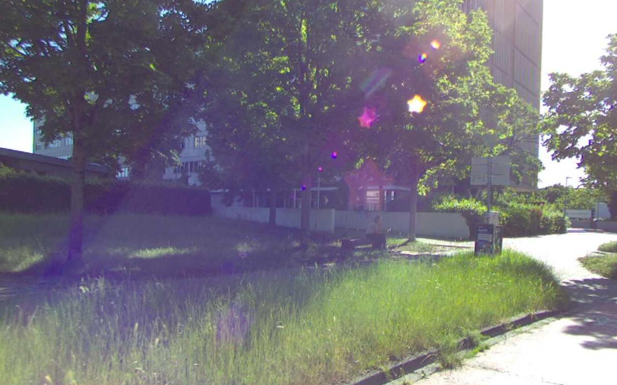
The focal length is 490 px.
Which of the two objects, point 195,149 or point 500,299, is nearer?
point 500,299

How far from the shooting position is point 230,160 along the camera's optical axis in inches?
944

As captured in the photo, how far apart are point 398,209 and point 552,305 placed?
2108 centimetres

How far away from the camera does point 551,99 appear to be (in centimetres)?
1729

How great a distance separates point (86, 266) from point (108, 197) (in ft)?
59.2

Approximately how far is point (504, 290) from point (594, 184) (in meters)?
64.1

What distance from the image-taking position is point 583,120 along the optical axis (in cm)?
1628

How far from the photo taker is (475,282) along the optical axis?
284 inches

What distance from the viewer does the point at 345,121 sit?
12.2 m

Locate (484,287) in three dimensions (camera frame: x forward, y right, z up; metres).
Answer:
(7.24, 2.50, -1.31)

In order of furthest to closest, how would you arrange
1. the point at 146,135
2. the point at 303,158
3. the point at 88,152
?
the point at 303,158, the point at 88,152, the point at 146,135

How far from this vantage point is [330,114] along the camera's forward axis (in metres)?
13.6

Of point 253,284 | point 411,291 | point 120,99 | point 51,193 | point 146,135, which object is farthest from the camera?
point 51,193

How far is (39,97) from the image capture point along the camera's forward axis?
30.7ft

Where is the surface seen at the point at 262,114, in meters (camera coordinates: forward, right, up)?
(13.97, -1.32, 2.12)

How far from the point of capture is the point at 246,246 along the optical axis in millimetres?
13733

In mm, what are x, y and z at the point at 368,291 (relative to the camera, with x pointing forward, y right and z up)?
(6690, 799, -1292)

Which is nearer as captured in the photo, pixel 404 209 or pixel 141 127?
pixel 141 127

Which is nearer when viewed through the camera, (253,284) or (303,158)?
(253,284)

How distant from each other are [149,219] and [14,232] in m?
8.29

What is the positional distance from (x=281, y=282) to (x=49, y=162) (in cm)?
3065

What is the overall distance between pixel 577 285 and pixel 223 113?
30.4 ft

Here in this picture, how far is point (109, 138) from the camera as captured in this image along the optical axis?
8.55 meters
